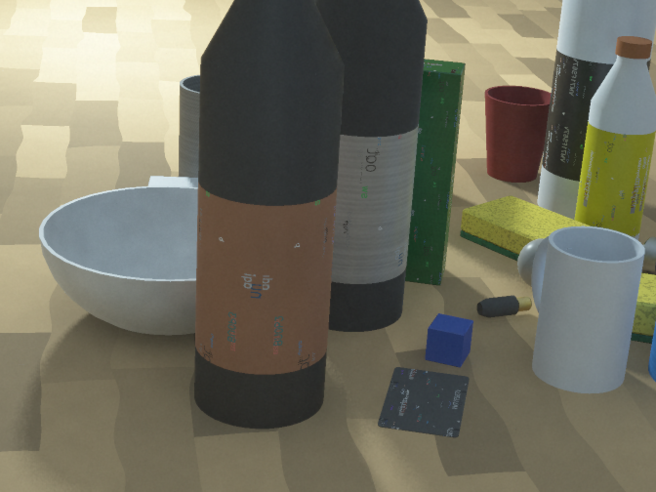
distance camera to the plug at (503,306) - 100.0 centimeters
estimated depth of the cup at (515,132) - 128.1 centimeters
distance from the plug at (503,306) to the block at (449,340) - 9.7 centimeters
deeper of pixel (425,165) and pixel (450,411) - pixel (425,165)
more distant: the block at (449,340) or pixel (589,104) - pixel (589,104)
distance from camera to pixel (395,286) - 97.3 centimeters
